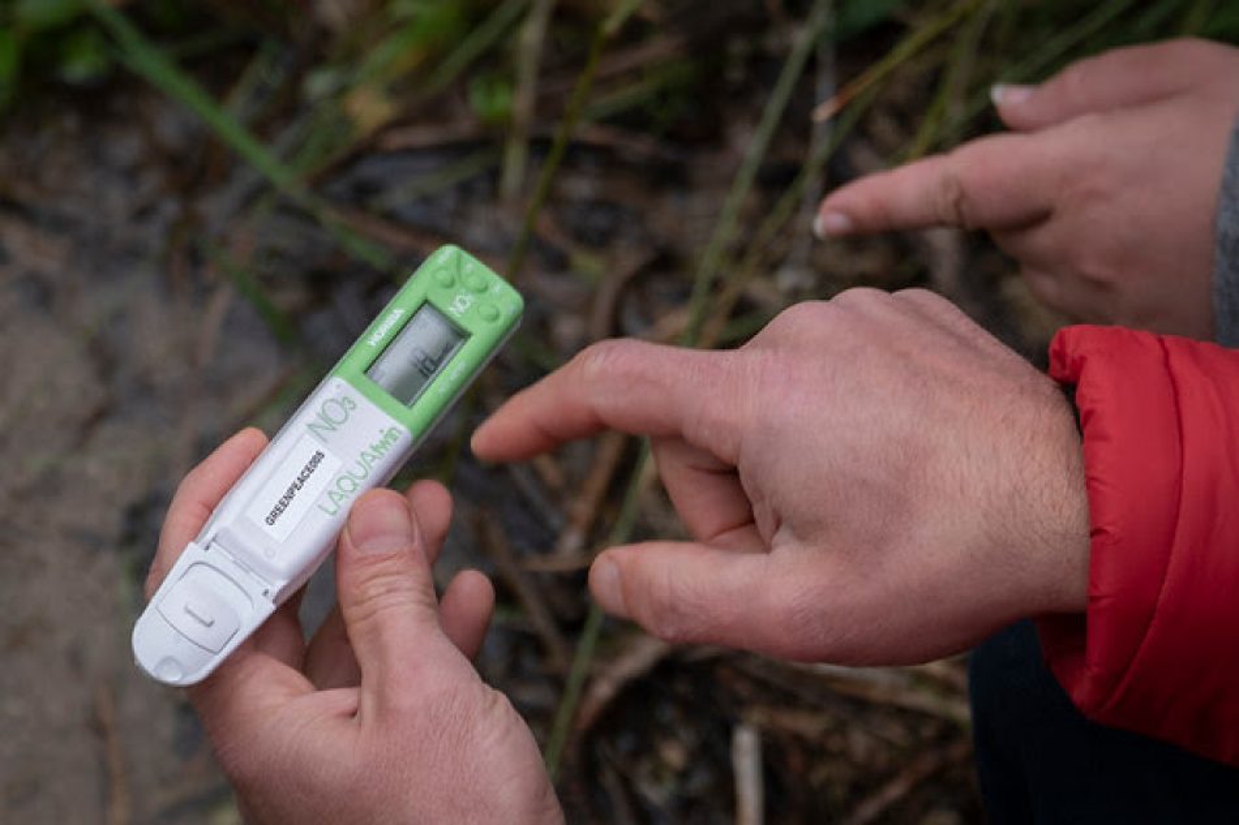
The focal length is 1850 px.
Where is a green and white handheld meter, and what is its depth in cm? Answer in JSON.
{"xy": [325, 465], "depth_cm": 55.5}
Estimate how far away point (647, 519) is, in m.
0.74
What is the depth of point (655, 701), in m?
0.72
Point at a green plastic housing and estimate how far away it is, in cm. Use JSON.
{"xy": [462, 309], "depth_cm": 57.7}
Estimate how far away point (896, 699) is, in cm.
71.3
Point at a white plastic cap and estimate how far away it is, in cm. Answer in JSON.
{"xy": [196, 618], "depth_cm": 53.7}
